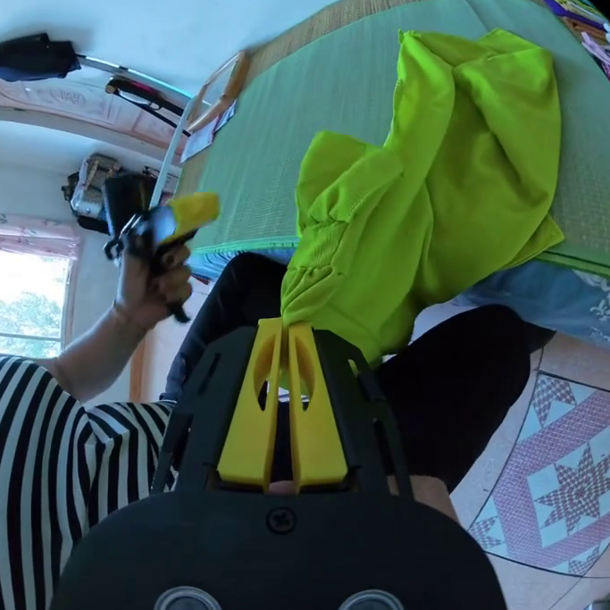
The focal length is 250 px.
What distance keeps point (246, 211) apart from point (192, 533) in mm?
822

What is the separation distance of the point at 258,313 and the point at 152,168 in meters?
3.180

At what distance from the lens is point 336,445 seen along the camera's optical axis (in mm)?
64

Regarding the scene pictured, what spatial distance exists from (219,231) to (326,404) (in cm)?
89.1

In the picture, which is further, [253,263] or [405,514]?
[253,263]

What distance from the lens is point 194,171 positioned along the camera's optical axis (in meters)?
1.217

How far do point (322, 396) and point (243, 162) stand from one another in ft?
3.235

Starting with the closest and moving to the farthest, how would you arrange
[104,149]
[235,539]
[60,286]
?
[235,539] → [104,149] → [60,286]

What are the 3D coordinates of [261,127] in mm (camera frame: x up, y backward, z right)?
(685, -826, -152)

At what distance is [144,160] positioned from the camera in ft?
7.698

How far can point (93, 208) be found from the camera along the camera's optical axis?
89.39 inches

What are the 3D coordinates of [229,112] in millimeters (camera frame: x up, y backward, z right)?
(1005, -1057, -360)

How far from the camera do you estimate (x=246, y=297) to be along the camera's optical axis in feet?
1.983

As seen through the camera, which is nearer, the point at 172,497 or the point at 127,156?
the point at 172,497

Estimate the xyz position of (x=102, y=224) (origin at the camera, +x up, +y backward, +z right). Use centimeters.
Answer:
(121.8, -273.2, -281.4)

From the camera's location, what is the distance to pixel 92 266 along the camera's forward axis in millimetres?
2987

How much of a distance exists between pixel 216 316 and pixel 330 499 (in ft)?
1.980

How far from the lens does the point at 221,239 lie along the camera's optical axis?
82.9cm

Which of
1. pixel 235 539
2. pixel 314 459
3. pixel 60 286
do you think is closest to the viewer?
pixel 235 539

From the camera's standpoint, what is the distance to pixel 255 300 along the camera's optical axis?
59.7cm

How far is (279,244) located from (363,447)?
54.3 centimetres

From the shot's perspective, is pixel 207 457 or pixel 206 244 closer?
pixel 207 457

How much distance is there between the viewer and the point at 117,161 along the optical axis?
2264 mm
